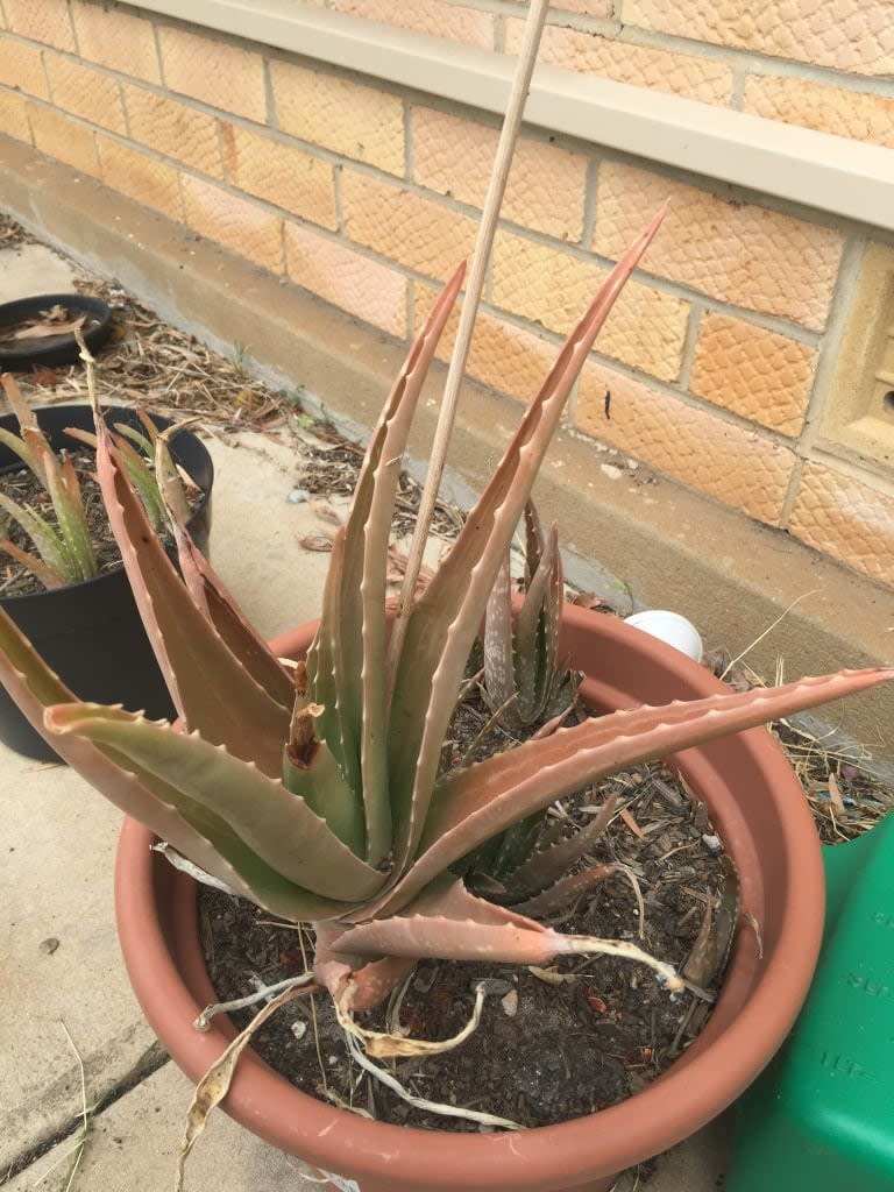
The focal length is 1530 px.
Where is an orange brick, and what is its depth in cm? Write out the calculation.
Position in the image: (722, 246)
Endpoints: (597, 198), (831, 289)
Size in pixels = √((831 − 597)² + (289 − 198)²) = 251 px
Actual size ≈ 18.9 cm
Depth = focal length × actual size ÷ size in pixels = 1530 × 18.9 ÷ 251 = 115.2 cm
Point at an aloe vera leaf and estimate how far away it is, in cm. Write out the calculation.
Position in the image: (475, 581)
Endpoints: (398, 861), (660, 213)
Size in pixels = √((660 − 398)² + (861 − 213)²) = 699 px
Actual size ≈ 36.0 cm
Depth = focal length × actual size ÷ size in pixels = 1530 × 36.0 ÷ 699 = 78.8 cm
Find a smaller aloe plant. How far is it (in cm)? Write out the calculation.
Position in the image: (527, 637)
Endpoints: (519, 728), (532, 501)
Size in pixels = √((532 − 519)² + (728 − 501)²) = 227 px
Actual size ≈ 14.6 cm
Depth = focal length × actual size ÷ size in pixels = 1530 × 14.6 ÷ 227 = 98.4 cm
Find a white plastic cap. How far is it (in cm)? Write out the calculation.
Position in the image: (671, 631)
Endpoints: (634, 612), (703, 648)
Size in pixels = √((703 − 634)² + (648 − 612)²) = 78 px
Actual size ≈ 6.0 cm
Depth = focal length × actual size ÷ size in pixels = 1530 × 6.0 ÷ 78 = 117.7 cm
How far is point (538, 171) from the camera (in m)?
1.276
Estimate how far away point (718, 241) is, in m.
1.156
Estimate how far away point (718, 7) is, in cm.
108.9
